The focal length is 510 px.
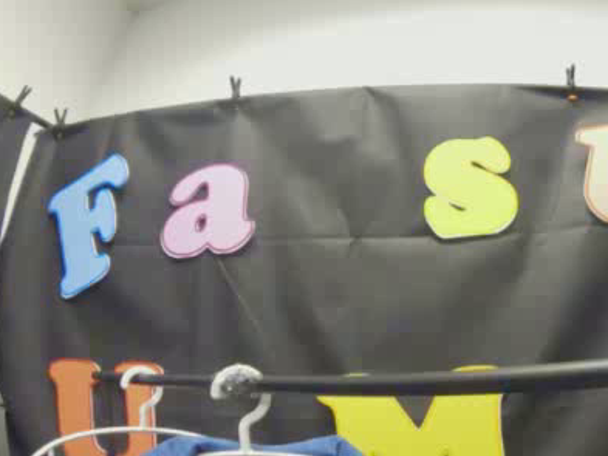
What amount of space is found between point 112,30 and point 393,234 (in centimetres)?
207.6

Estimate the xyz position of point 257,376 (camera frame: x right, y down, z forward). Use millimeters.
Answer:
(-50, 151, 443)

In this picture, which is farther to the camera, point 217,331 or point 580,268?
point 217,331

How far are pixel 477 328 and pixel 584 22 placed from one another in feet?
4.645

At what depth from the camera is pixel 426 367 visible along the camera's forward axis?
844 mm

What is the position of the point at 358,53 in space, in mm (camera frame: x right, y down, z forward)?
(148, -707, 1679)

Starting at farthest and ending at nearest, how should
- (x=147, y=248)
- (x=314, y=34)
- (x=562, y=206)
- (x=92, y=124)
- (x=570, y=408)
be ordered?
(x=314, y=34)
(x=92, y=124)
(x=147, y=248)
(x=562, y=206)
(x=570, y=408)

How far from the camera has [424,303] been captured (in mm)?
888

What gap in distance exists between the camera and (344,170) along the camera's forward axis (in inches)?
41.60

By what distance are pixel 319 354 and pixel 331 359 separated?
27mm

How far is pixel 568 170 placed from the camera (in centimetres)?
92.9

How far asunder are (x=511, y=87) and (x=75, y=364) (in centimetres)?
120.6

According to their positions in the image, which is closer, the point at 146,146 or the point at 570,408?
the point at 570,408

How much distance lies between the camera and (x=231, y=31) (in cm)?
194.8

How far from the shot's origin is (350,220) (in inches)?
39.70

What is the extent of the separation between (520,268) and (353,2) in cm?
150.1

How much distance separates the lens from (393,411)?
82.6 cm

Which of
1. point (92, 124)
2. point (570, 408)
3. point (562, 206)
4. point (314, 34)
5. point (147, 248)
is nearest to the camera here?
point (570, 408)

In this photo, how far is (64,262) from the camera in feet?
3.584

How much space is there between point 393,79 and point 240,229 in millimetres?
550

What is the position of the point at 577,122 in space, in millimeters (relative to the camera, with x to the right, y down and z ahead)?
(602, -293, 985)

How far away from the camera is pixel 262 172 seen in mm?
1086
